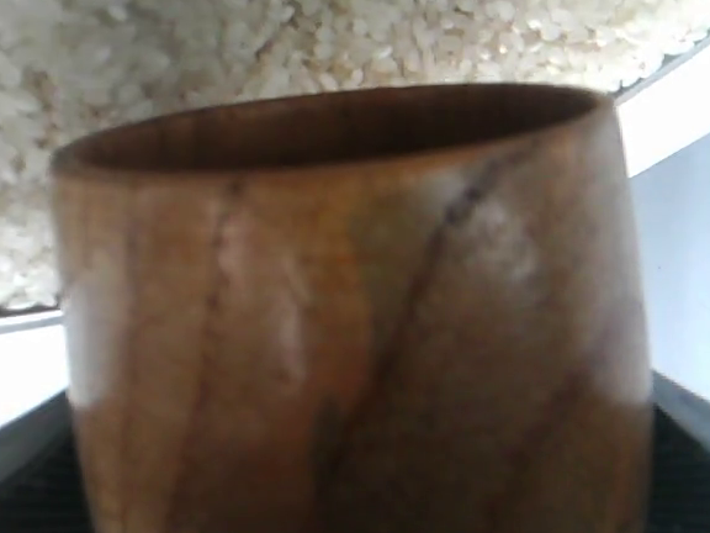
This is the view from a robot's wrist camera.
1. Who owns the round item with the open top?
I can't tell from the photo.
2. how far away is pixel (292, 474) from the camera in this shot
around 63mm
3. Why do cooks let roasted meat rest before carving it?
Resting helps the meat hold on to its juices, so less runs out when it is cut.
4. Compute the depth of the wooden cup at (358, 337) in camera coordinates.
around 59mm
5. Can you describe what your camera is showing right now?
A brown wooden cup with dark grain lines fills most of the view, close to the camera and slightly blurry. Behind it is a large amount of pale, rice-like grain, with white edges and a light grey-blue surface around it. Dark shapes show at the lower left and right edges.
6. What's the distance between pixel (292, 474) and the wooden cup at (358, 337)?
around 16mm
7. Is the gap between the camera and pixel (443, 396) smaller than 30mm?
no
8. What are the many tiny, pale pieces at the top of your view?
They look like grains of uncooked rice.
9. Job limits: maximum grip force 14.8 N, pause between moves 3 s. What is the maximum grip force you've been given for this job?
The maximum grip force is 14.8 N.
